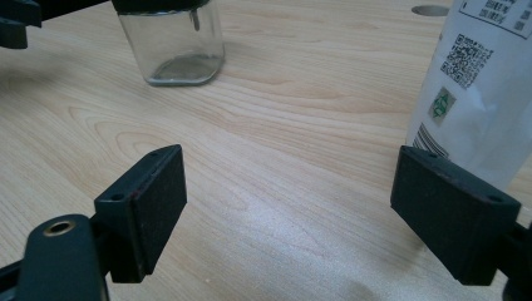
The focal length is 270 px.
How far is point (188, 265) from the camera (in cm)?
12.7
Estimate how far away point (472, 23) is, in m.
0.097
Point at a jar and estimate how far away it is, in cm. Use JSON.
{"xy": [171, 28], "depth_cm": 21.3}
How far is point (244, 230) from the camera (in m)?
0.139
